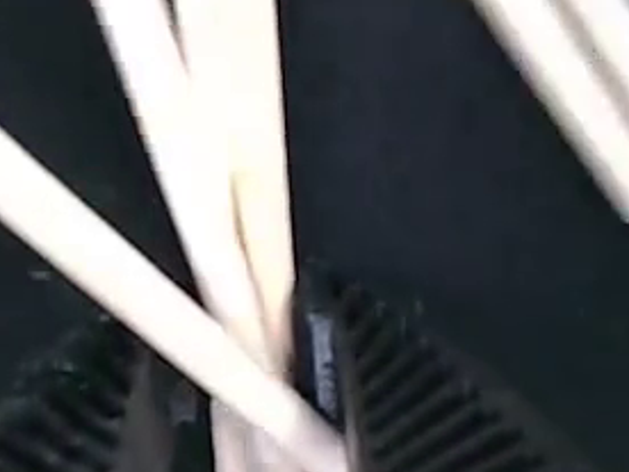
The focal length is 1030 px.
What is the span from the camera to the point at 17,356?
130 mm

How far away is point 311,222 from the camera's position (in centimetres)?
13.0

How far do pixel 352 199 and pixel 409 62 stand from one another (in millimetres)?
19

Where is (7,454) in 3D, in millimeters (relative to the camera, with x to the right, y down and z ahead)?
(-28, 20, 98)

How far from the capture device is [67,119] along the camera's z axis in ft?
0.393

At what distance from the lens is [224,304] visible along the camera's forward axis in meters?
0.123

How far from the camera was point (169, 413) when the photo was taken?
4.70 inches

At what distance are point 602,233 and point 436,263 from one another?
0.91 inches

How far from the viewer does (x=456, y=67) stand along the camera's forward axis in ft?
0.416

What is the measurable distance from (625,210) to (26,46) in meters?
0.079

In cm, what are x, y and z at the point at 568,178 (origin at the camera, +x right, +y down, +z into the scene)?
(3.3, -0.7, 13.5)

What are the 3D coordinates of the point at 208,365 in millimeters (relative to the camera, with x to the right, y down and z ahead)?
(-12, 15, 120)

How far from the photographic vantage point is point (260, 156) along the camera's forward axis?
0.121 metres

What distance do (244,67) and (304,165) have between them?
0.053 ft

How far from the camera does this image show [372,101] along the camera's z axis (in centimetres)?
12.7

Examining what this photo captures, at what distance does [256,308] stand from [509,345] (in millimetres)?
39

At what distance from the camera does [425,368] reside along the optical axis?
0.368 ft
